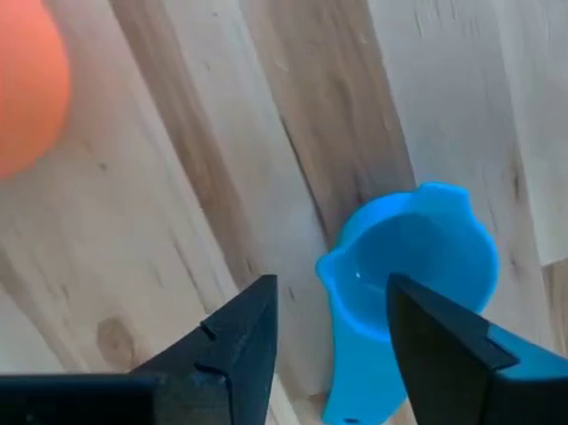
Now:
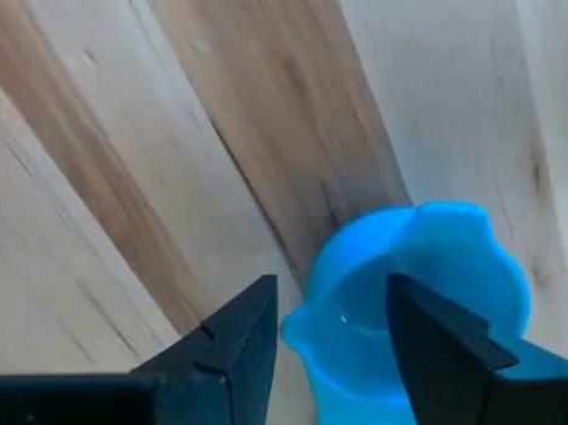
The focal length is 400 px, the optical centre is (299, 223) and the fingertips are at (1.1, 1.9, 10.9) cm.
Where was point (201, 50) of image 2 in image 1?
[281, 70]
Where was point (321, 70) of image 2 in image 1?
[361, 91]
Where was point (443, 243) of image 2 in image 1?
[437, 213]
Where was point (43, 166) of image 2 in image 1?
[160, 138]
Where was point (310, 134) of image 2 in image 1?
[349, 133]
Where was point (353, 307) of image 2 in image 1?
[367, 266]
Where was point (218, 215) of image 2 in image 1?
[276, 187]
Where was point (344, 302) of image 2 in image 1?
[360, 258]
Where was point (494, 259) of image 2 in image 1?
[473, 230]
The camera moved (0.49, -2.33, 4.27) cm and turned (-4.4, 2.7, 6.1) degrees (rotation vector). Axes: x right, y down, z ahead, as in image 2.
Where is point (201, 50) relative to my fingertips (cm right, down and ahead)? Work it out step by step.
Same point in image 1: (281, 70)
Lens distortion: small
Without the rotation = (281, 70) rotated by (4.4, -2.7, -6.1) degrees = (243, 37)
Shift in x = 243 − 201 = 42 px
Pixels from centre = 243 − 299 = -56 px
Depth = (focal length × move right − pixels from centre × move ahead) / shift = (400 × 0.49 − (-56) × 4.27) / 42 = (196 − (-239.12)) / 42 = 435.12 / 42 = 10.4 cm
Right of the camera = (x − centre x) × depth / focal length = (201 − 299) × 10.4 / 400 = -2.5 cm
Down from the camera = (y − centre y) × depth / focal length = (50 − 223) × 10.4 / 400 = -4.5 cm
Offset = (right, down, depth) − fingertips = (-2.5, -4.5, 10.4) − (1.1, 1.9, 10.9) = (-3.6, -6.4, -0.5) cm
If I closed now, would that point be between the fingertips? no
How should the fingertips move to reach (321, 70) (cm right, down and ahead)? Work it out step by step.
Same point in image 1: (361, 91)
Lens distortion: small
Without the rotation = (361, 91) rotated by (4.4, -2.7, -6.1) degrees = (327, 52)
Shift in y = 52 − 70 = -18 px
Pixels from centre = 52 − 223 = -171 px
Depth = (focal length × move down − pixels from centre × move ahead) / shift = (400 × (-2.33) − (-171) × 4.27) / (-18) = (-932 − (-730.17)) / (-18) = -201.83 / (-18) = 11.2 cm
Right of the camera = (x − centre x) × depth / focal length = (321 − 299) × 11.2 / 400 = 0.6 cm
Down from the camera = (y − centre y) × depth / focal length = (70 − 223) × 11.2 / 400 = -4.3 cm
Offset = (right, down, depth) − fingertips = (0.6, -4.3, 11.2) − (1.1, 1.9, 10.9) = (-0.5, -6.2, 0.3) cm
If I closed now, would that point be between the fingertips? no
